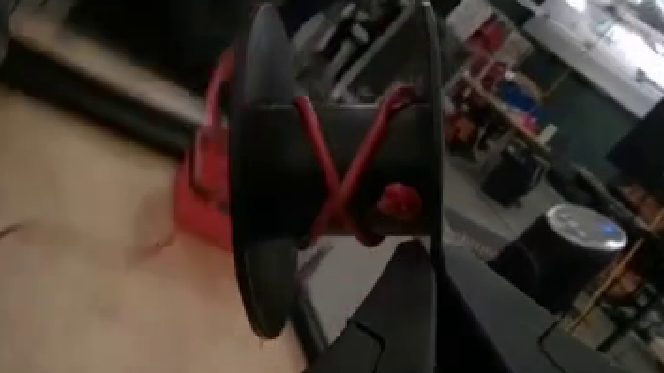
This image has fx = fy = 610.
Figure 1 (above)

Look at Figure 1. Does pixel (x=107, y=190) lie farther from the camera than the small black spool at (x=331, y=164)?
Yes.
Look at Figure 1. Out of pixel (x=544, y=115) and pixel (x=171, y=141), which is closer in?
Pixel (x=171, y=141) is closest.
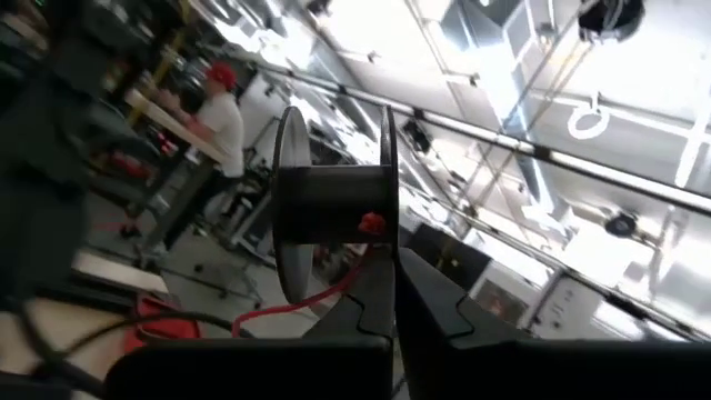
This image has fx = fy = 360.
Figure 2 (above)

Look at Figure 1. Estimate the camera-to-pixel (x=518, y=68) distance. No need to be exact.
I'd say 4.90 meters.
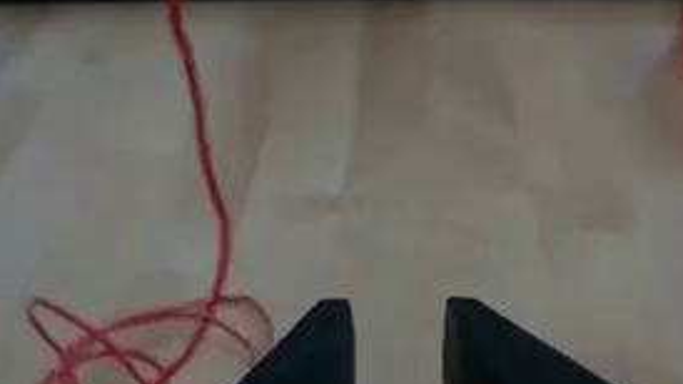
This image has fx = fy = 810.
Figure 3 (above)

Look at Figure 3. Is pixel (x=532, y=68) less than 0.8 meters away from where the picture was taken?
Yes.
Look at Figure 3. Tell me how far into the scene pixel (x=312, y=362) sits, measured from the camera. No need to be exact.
I'd say 0.08 meters.
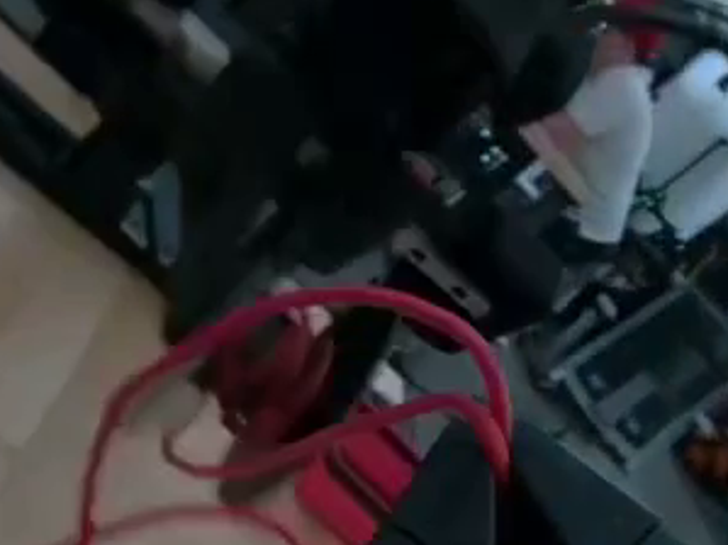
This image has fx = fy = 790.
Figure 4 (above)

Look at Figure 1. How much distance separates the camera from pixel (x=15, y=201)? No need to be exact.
That's 0.46 meters.
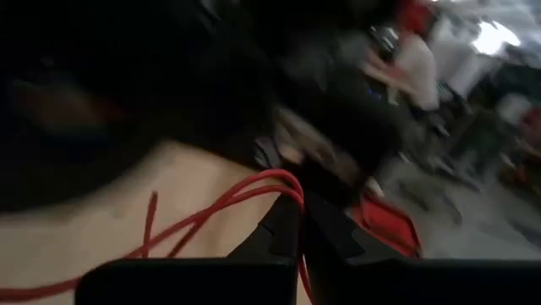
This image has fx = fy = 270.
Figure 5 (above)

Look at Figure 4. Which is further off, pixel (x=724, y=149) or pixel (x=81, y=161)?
Pixel (x=724, y=149), it's more distant.
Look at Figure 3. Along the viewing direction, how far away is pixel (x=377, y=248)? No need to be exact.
Around 0.34 meters.
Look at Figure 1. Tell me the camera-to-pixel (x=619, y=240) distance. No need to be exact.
Estimated at 0.91 meters.
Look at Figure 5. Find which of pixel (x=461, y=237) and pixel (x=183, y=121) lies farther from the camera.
Pixel (x=461, y=237).
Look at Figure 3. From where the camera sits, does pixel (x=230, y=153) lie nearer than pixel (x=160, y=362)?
No.
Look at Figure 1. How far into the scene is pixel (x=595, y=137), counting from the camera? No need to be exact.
4.61 meters, roughly.
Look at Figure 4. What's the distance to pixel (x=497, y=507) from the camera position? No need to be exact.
Roughly 0.08 meters.
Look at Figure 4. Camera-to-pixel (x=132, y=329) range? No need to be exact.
Looks like 0.58 meters.
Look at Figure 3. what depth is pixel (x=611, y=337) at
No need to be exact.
0.30 meters from the camera.
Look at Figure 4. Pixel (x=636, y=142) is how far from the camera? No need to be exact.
About 2.65 meters from the camera.
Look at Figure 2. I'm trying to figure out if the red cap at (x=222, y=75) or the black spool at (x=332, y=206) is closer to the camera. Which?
The black spool.
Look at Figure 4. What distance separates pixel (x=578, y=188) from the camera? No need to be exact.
Pixel (x=578, y=188) sits about 2.55 meters away.
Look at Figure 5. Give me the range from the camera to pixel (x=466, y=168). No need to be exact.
2.56 meters.
